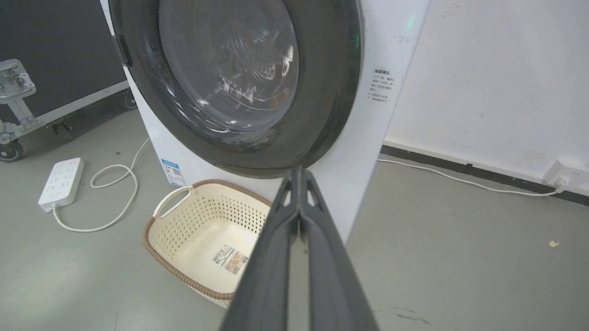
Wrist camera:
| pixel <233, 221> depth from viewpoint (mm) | 675 |
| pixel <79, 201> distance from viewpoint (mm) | 744 |
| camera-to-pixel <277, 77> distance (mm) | 424 |
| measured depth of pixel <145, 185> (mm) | 811 |
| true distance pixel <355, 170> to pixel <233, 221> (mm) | 413 |
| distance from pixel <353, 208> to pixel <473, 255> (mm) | 447 |
